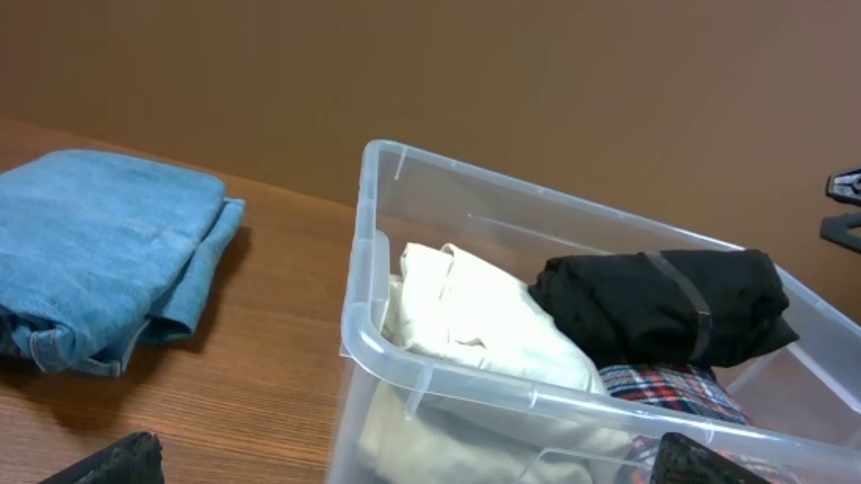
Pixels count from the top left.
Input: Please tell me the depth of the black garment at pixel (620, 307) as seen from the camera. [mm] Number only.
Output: 357
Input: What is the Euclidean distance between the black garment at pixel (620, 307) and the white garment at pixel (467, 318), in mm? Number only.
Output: 113
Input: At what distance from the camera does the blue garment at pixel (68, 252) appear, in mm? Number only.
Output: 311
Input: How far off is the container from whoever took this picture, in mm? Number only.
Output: 369
